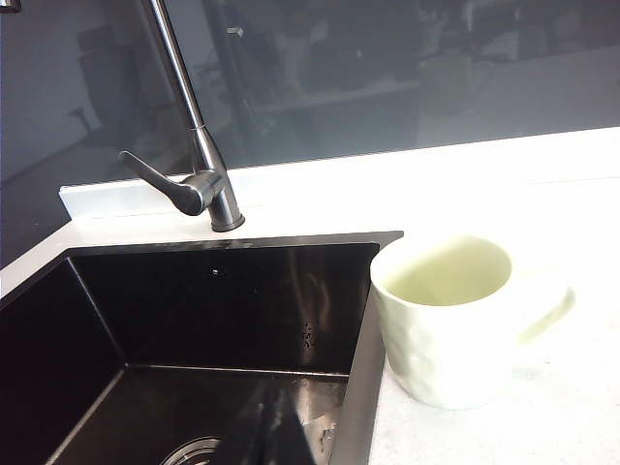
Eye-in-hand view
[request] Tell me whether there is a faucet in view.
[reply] Yes, there is.
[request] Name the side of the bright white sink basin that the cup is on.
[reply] The sink basin is dark rather than bright white, and the cup is to its right.
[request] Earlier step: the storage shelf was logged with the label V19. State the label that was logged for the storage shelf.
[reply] V19
[request] How far apart, point to point, are the mug @ (x=446, y=321) and the sink @ (x=195, y=301)? A rough figure will do.
[reply] ~0.41 m
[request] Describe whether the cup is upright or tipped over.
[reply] The cup is standing upright.
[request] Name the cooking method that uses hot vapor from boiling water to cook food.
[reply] Steaming
